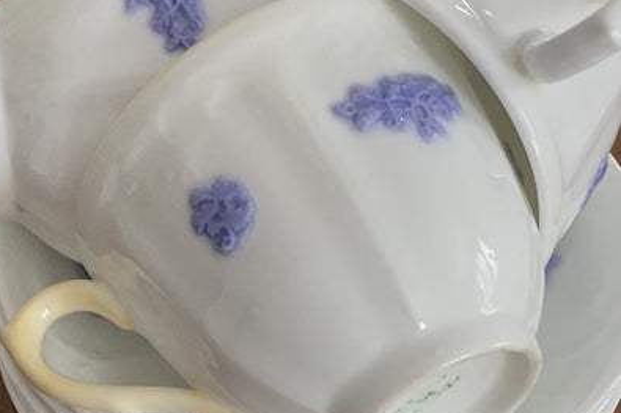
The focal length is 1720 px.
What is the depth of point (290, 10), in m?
0.278
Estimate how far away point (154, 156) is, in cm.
27.9
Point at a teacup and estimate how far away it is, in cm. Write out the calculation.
Pixel: (310, 241)
Endpoints: (112, 132), (536, 368)
Apparent size = √((536 - 112)² + (368 - 132)²) = 485 px
True size ≈ 7.8 cm
Distance from the camera = focal length × true size / apparent size = 1720 × 7.8 / 485 = 27.7 cm
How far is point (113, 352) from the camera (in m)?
0.320
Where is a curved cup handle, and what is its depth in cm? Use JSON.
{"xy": [101, 394], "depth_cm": 29.2}
